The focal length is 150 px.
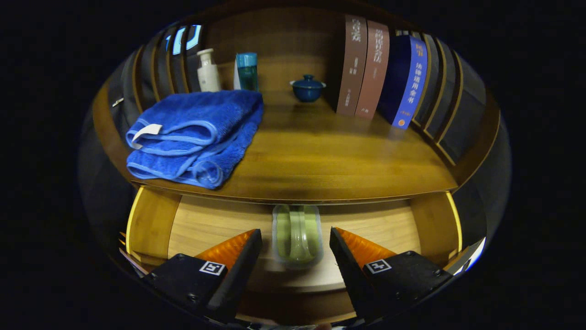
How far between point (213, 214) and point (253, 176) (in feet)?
0.501

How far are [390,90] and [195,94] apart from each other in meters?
0.365

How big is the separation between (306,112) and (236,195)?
0.212 m

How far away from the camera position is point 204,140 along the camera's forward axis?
0.123 m

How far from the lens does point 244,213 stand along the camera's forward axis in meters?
0.234

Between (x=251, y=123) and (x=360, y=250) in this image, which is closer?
(x=360, y=250)

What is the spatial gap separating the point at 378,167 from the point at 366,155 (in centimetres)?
2.6

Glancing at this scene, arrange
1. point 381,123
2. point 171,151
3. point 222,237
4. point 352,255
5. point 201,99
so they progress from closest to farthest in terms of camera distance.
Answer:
point 352,255, point 171,151, point 201,99, point 222,237, point 381,123

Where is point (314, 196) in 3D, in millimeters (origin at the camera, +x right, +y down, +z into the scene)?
(16, 27, 135)

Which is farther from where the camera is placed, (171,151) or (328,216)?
(328,216)

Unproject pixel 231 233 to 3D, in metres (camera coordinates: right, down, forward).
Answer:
(-0.106, 0.116, 0.207)

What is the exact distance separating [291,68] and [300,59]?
39 millimetres

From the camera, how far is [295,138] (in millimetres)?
199

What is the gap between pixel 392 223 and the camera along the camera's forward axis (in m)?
0.219

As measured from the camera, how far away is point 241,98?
166 mm

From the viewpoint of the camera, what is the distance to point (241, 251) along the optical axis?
92mm

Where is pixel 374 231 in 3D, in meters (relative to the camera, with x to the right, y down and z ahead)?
(0.133, 0.119, 0.212)

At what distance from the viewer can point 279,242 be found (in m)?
0.192

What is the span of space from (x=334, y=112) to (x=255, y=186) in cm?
22.2

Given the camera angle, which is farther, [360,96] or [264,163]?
[360,96]

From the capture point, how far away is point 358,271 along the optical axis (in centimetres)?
6.3

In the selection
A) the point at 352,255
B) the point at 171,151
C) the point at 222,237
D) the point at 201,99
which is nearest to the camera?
the point at 352,255

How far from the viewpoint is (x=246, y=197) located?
132mm
